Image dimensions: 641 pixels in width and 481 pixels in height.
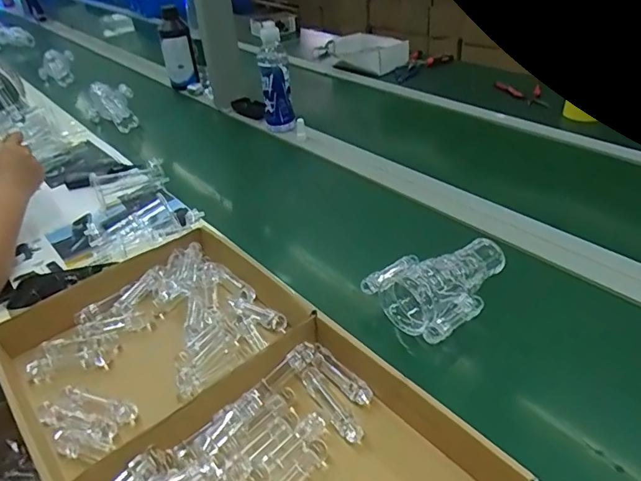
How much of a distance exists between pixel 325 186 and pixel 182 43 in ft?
2.11

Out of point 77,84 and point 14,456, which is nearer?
point 14,456

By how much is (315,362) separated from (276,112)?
0.74 m

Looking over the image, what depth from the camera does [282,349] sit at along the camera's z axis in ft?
1.75

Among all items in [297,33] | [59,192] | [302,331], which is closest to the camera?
[302,331]

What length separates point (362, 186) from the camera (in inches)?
64.61

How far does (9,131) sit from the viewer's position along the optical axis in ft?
3.08

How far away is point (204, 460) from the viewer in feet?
1.46

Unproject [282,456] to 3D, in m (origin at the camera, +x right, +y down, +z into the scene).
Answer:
(-0.037, 0.206, 0.458)

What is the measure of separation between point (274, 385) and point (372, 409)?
10.8cm

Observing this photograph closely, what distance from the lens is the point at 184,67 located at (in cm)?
143.4

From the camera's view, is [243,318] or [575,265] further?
[575,265]

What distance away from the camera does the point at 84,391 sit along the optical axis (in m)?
0.54

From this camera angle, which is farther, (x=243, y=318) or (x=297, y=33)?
(x=297, y=33)

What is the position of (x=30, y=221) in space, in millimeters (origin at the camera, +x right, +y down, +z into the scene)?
(-570, -37, 942)

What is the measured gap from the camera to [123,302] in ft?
2.16

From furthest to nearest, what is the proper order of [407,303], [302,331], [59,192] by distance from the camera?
[59,192] > [407,303] > [302,331]

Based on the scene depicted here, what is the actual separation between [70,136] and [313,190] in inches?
32.85

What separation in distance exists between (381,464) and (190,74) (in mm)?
1344

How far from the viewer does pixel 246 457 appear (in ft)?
1.50

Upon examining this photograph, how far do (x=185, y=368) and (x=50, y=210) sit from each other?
1.936ft

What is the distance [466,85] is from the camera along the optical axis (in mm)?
1362

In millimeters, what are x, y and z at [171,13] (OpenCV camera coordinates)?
(-418, -637, 1345)
